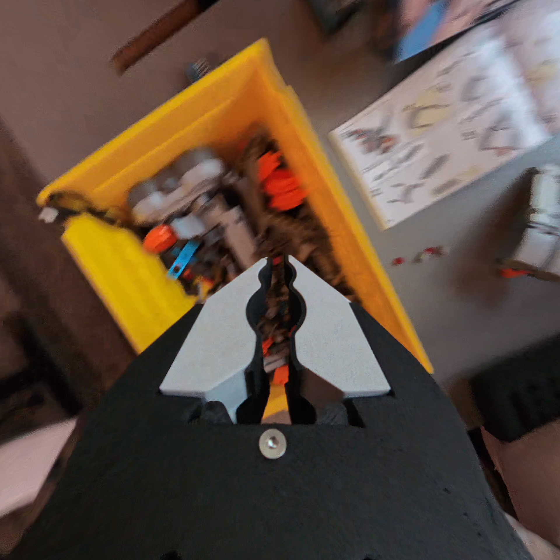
In camera coordinates, the spot at column 179, row 134 has a depth of 19.9cm.
Ranking the open yellow bin at pixel column 212, row 91 and the spot at column 256, row 298 by depth, the farther comes out as the open yellow bin at pixel column 212, row 91.
The distance from the camera to the spot at column 6, row 307 is 113.4cm.
The real-world distance between the open yellow bin at pixel column 212, row 91 and the spot at column 256, row 298 is approximately 17.3cm.
The offset in depth of the spot at column 49, row 326 relative to the spot at column 283, row 426 is 108.0cm.
The spot at column 52, row 176 lies at roughly 29.2cm from the camera.
The range from the camera to the spot at column 485, row 525 is 4.2cm.
